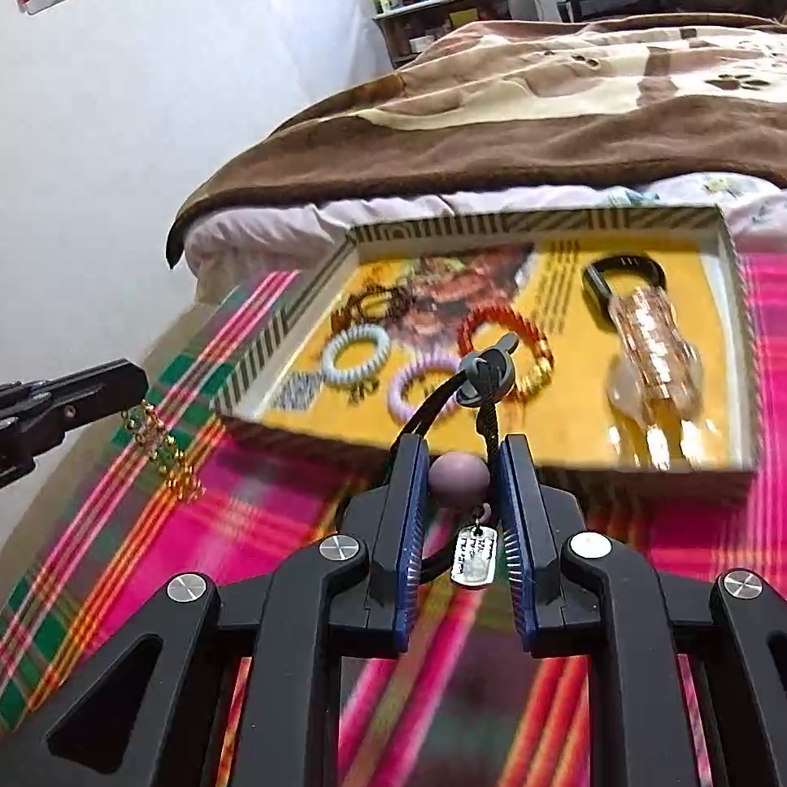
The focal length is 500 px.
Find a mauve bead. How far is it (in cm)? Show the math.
Pixel: (459, 475)
Endpoints: (458, 452), (458, 509)
Apparent size = 509 - 452 = 57 px
Physical size ~ 1.4 cm
Depth = focal length * physical size / apparent size = 500 * 1.4 / 57 = 12.3 cm
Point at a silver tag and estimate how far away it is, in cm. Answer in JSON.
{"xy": [477, 545], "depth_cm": 11.1}
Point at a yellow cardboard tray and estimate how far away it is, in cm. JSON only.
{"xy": [523, 258], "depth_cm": 40.1}
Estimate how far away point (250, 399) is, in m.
0.342
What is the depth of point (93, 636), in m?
0.212
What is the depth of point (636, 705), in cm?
4.5
